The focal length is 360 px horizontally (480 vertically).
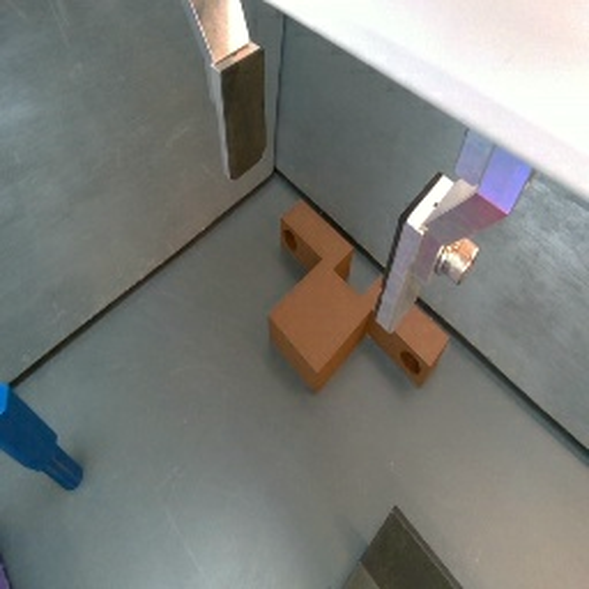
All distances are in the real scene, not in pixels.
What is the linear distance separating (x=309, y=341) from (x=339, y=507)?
0.098 meters

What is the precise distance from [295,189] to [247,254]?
0.311ft

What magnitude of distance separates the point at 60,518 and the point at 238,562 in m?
0.135

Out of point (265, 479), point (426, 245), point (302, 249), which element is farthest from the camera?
point (302, 249)

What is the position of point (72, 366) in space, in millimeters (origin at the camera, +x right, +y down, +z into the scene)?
(-194, 47, 323)

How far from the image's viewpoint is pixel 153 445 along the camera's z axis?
291 millimetres

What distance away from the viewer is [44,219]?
314 mm

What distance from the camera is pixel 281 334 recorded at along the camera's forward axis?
0.310m

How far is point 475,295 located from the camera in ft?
1.069

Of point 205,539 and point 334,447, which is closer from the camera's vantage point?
point 205,539

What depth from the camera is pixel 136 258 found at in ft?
1.171

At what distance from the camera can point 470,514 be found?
0.880 ft

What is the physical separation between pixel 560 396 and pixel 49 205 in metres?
0.451

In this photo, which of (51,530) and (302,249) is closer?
(51,530)

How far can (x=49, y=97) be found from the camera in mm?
310

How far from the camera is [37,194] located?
0.310m

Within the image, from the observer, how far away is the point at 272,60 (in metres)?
0.427

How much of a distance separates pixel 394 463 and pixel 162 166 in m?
0.302

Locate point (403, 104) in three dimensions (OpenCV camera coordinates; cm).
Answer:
(11.6, -14.4, 35.8)

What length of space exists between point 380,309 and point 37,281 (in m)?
0.310

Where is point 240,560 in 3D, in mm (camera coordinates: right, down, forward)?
(-33, 140, 254)

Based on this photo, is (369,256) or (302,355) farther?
(369,256)

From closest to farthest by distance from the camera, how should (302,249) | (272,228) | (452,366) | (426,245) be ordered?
(426,245) < (452,366) < (302,249) < (272,228)
